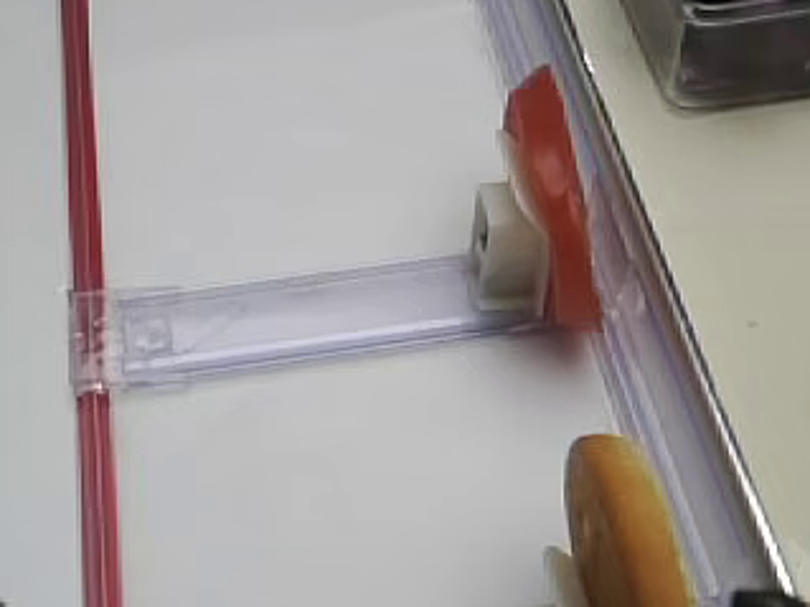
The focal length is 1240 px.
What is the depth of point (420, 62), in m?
0.478
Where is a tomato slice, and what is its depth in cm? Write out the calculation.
Position in the image: (537, 113)
Edges: (527, 80), (581, 329)
Size in pixels = √((581 − 527)² + (329 − 80)²) = 255 px
Actual size ≈ 8.0 cm
Depth = focal length × actual size / size in pixels = 1240 × 8.0 / 255 = 38.9 cm
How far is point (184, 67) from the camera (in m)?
0.479
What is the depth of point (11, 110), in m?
0.466
